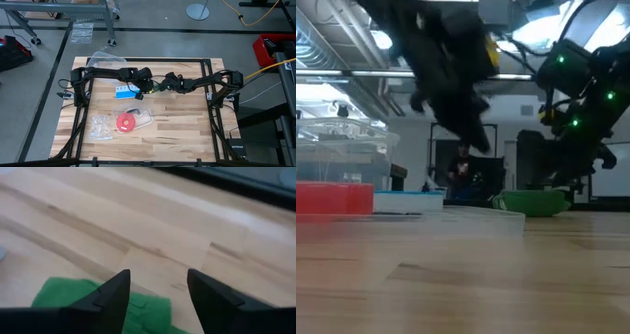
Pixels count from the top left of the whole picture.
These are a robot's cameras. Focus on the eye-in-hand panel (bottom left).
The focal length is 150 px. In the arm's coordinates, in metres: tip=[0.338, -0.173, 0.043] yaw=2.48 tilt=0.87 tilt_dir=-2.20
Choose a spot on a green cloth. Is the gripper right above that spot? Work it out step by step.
Green cloth: at (68, 290)
Going straight down, the gripper lands at: (160, 293)
Gap right in the image ~ -0.076 m
Gap up in the image ~ -0.007 m
Image right, in the arm's axes = (cos(yaw), sin(yaw)) = (cos(2.48), sin(2.48)) = (-0.789, 0.614)
Image up, in the arm's axes = (-sin(yaw), cos(yaw)) = (-0.614, -0.789)
Move = gap right * image right + gap up * image up = -0.076 * (-0.789, 0.614) + (-0.007) * (-0.614, -0.789) = (0.064, -0.041) m
Target = tip + move = (0.338, -0.173) + (0.064, -0.041) = (0.402, -0.214) m
Distance to move = sqrt(0.064**2 + (-0.041)**2) = 0.076 m
Lined up (within 0.02 m)? 0.076 >= 0.02, so no
